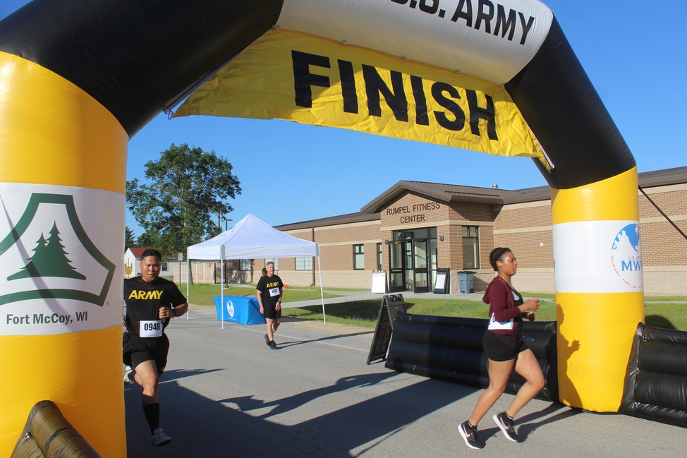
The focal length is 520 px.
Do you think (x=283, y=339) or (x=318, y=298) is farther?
(x=318, y=298)

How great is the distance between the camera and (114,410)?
10.8 feet

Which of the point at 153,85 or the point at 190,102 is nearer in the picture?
the point at 153,85

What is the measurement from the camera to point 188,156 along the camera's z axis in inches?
1809

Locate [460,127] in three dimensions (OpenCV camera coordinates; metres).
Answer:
(1.35, -1.17, 5.97)

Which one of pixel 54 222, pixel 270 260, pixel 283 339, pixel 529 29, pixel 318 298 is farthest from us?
pixel 270 260

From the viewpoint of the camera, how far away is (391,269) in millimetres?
27274

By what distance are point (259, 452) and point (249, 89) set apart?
333 cm

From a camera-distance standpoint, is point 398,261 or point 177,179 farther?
point 177,179

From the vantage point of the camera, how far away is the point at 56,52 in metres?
3.04

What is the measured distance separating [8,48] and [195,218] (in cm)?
4401

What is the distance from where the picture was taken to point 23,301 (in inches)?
113

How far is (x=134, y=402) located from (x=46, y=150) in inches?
178

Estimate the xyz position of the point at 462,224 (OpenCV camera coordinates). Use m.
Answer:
(5.56, -0.20, 24.28)

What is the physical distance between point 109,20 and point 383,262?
2480 centimetres

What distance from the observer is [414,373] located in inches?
312

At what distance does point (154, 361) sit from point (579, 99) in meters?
5.16

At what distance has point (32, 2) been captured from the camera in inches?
126

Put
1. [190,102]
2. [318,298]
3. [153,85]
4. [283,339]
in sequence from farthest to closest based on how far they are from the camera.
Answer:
[318,298], [283,339], [190,102], [153,85]

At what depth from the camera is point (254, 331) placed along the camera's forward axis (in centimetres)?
1396

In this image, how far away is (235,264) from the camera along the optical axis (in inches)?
1760

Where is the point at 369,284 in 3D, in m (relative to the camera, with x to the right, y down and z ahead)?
(1.56, 3.28, 30.59)

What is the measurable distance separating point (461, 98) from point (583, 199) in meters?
1.82
